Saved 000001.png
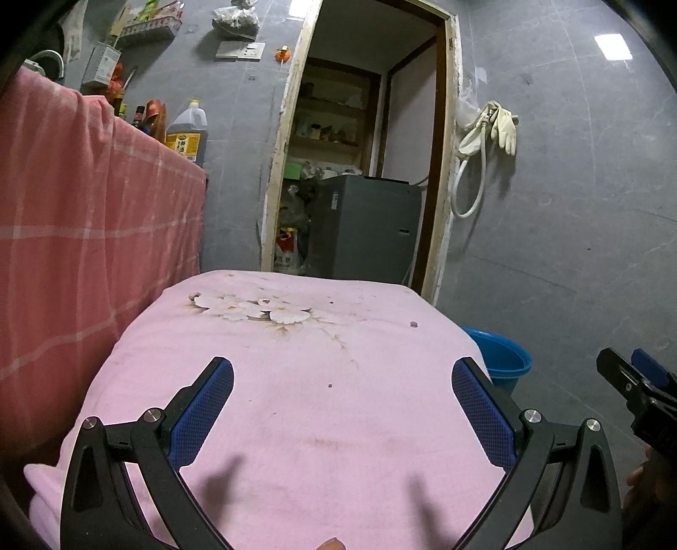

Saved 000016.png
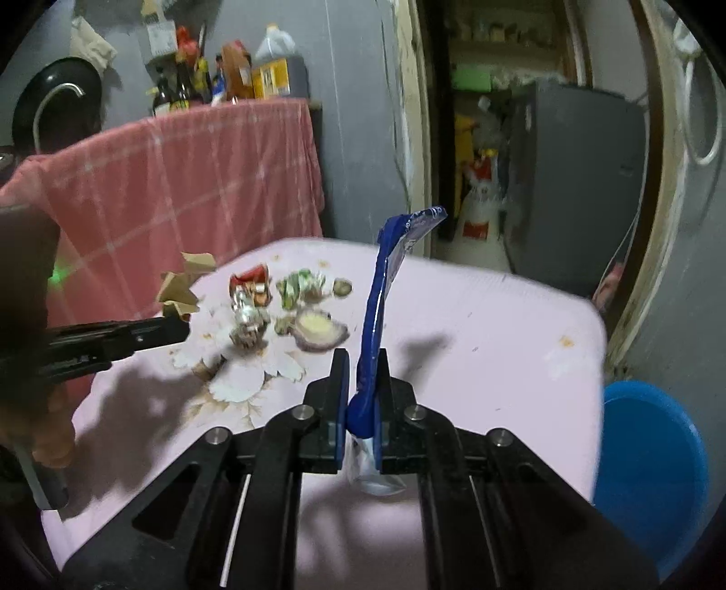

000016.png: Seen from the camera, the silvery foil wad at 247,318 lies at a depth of 0.227 m.
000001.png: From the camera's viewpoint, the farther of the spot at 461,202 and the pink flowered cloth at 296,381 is the spot at 461,202.
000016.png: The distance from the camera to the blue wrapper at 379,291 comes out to 0.101 m.
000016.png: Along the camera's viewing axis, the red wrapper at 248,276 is 0.285 m out.
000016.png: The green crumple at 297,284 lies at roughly 0.270 m from the camera.
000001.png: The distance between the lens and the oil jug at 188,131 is 0.583 m.
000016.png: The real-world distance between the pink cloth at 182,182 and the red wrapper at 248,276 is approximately 0.195 m.
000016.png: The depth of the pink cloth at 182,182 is 0.320 m.
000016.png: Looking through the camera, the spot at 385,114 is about 0.555 m away.
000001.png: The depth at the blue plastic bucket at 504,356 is 0.533 m.
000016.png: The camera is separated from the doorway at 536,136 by 0.682 m.
